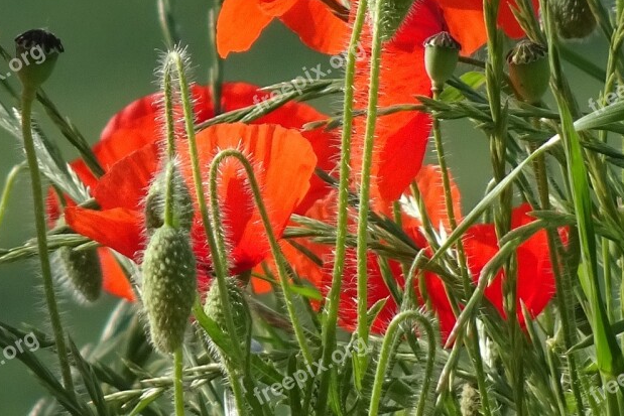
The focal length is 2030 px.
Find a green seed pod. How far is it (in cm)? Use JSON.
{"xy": [168, 286], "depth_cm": 33.4}
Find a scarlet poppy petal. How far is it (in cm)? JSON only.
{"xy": [394, 127], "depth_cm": 39.8}
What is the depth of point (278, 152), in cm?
38.9
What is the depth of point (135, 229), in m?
0.376
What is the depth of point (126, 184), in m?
0.387
